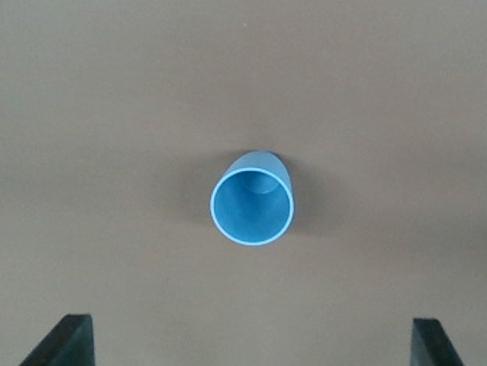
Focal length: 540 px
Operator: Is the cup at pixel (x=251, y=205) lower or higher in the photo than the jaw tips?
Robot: Higher
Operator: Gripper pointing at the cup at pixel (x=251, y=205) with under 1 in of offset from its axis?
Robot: Nope
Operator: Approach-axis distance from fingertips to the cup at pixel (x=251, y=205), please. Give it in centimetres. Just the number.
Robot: 41.7
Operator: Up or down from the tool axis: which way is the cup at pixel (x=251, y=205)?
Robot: down
